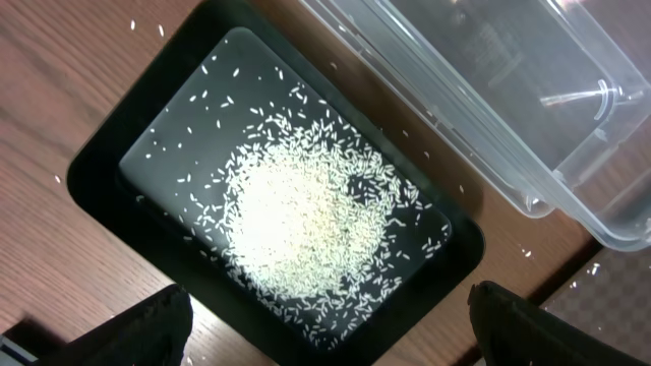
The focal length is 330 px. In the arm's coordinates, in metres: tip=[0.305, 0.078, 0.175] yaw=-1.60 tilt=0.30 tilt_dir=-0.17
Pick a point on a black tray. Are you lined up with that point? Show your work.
Black tray: pixel (105, 191)
Where the gripper would land: (317, 190)
Offset right in the picture ≈ -0.169 m
Offset up in the picture ≈ 0.000 m
Picture right, in the arm's axes = (cos(yaw), sin(yaw)) = (cos(-1.60), sin(-1.60)) = (-0.029, -1.000)
Picture up, in the arm's axes = (-sin(yaw), cos(yaw)) = (1.000, -0.029)
Move = offset right · picture right + offset up · picture up = -0.169 · (-0.029, -1.000) + 0.000 · (1.000, -0.029) = (0.005, 0.169) m
Target = tip + move = (0.305, 0.078) + (0.005, 0.169) = (0.310, 0.247) m
Distance to move = √(0.005² + 0.169²) = 0.169 m
Lined up (within 0.02 m)? 0.169 ≥ 0.02, so no
